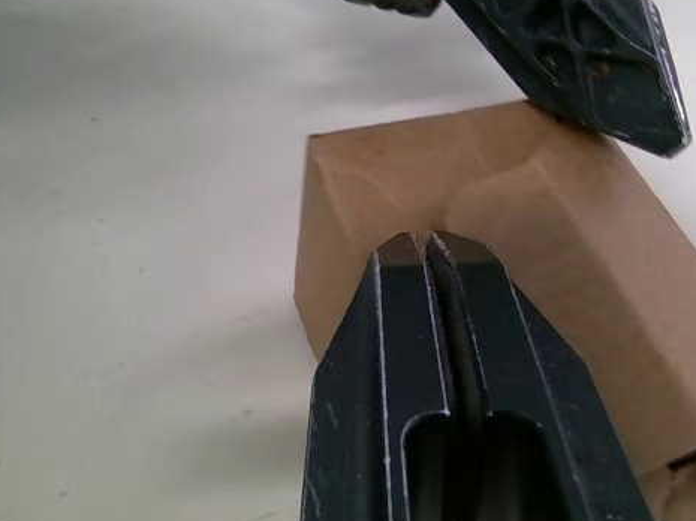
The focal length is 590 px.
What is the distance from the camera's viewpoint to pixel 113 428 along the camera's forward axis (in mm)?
148

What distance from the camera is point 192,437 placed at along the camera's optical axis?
0.485 feet

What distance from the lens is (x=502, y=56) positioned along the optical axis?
116 millimetres

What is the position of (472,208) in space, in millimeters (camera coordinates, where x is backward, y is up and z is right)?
(-108, 10, 23)

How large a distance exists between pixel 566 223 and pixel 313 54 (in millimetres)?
140

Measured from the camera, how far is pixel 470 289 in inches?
2.93

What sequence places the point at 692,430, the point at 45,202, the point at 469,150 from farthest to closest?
the point at 45,202, the point at 469,150, the point at 692,430

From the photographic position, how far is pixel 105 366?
155 millimetres

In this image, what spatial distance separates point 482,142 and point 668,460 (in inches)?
2.57

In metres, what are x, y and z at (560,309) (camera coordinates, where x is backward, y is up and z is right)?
(-0.096, -0.008, 0.035)

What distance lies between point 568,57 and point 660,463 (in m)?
0.072

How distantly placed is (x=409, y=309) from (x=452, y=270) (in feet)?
0.042

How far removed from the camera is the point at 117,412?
15.0cm

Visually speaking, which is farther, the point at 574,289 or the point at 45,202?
the point at 45,202

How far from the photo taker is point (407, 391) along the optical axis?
0.061 metres

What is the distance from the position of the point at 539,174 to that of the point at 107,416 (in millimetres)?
118

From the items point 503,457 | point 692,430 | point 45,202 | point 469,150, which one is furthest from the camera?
point 45,202

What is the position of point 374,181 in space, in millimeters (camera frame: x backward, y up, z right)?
(-111, 15, 5)

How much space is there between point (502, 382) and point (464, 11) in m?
0.084

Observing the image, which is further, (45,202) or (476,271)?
(45,202)

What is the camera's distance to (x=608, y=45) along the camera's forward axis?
0.103 meters

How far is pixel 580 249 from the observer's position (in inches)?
3.85

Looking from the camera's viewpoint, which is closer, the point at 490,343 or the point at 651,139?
the point at 490,343
